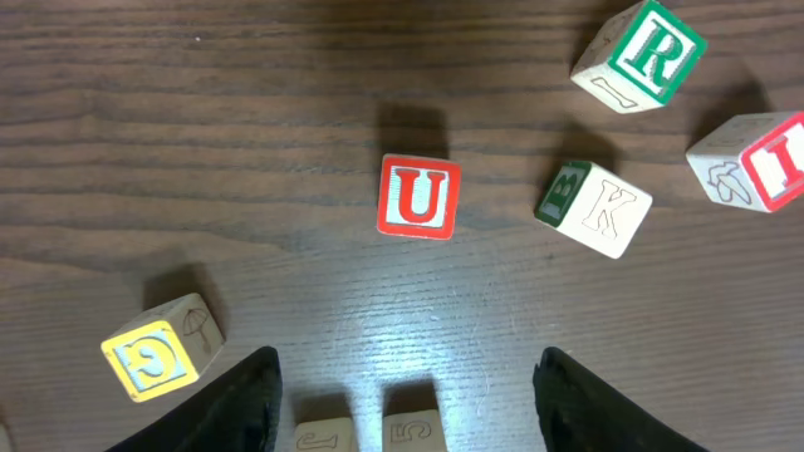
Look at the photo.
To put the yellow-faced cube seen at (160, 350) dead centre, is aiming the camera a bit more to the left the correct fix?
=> yes
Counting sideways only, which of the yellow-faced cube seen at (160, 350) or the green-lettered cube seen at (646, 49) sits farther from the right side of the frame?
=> the yellow-faced cube
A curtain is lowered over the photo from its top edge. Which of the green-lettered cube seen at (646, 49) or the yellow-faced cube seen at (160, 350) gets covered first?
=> the green-lettered cube
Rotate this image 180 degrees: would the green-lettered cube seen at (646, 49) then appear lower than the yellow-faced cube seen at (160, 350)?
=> yes
